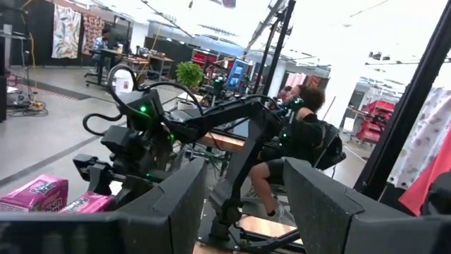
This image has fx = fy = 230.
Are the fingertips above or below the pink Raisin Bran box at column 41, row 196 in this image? Above.
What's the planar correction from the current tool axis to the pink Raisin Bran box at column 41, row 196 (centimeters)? Left by 26.4 centimeters; down by 13.6 centimeters.
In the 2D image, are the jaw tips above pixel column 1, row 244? Yes.
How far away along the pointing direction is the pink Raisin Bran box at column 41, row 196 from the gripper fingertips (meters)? 0.161 meters.
